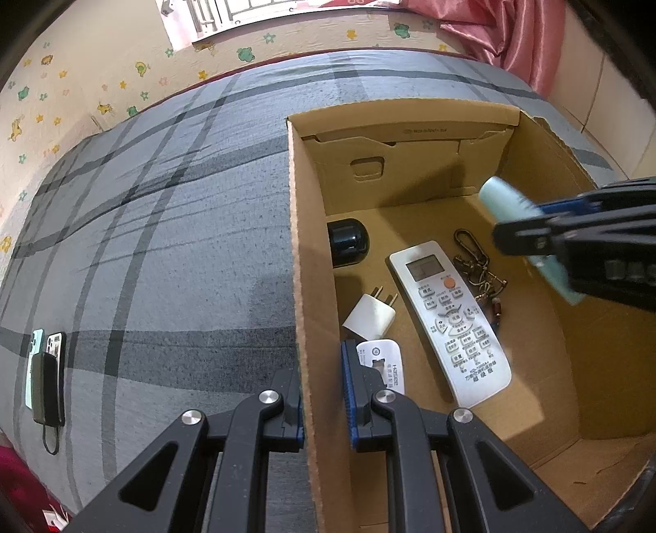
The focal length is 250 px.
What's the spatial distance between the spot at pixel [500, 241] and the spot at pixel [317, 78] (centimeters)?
Somewhere around 57.3 cm.

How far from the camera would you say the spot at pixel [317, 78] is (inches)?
Depth: 17.5 in.

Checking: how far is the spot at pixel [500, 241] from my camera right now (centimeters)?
Depth: 11.2 cm.

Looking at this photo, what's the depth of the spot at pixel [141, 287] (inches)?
I'd estimate 9.5 in.

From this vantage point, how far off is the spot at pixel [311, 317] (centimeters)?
Approximately 9.4 cm.

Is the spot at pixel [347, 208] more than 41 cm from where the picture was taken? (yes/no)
No

